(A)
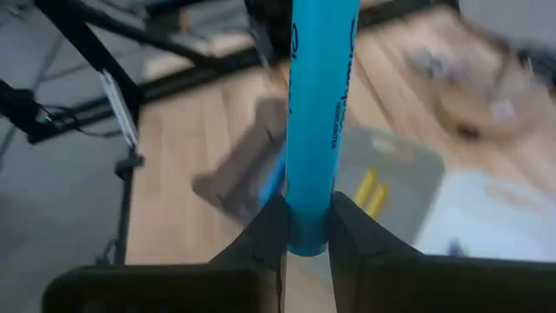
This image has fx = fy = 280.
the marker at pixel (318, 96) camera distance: 7.8 cm.
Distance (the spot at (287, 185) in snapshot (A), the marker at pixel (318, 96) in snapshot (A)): 3.3 cm.
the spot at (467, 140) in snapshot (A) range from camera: 42.3 cm.
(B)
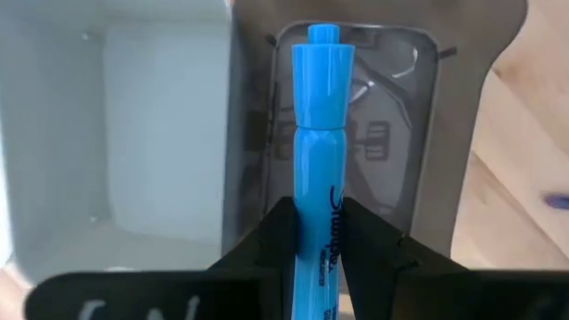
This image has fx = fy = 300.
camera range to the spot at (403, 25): 20.8 cm.
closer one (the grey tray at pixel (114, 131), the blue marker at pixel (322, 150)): The blue marker.
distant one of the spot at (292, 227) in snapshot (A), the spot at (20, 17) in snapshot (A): The spot at (20, 17) in snapshot (A).
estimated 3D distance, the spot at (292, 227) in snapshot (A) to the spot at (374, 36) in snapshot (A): 62.2 cm.
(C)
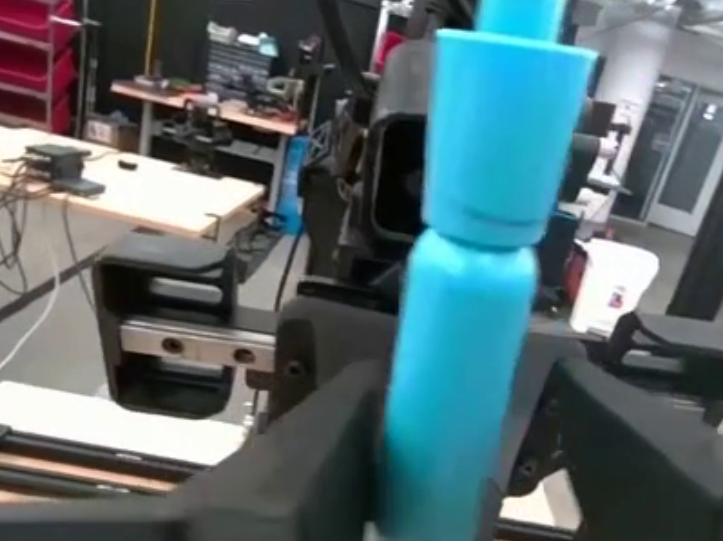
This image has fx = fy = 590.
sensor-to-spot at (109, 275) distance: 16.3 cm.
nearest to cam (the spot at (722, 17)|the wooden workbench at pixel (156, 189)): The wooden workbench at pixel (156, 189).
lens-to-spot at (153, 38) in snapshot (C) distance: 445.4 cm.
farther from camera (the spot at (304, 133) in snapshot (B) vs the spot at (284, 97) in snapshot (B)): The spot at (284, 97) in snapshot (B).
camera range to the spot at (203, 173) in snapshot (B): 25.2 cm.
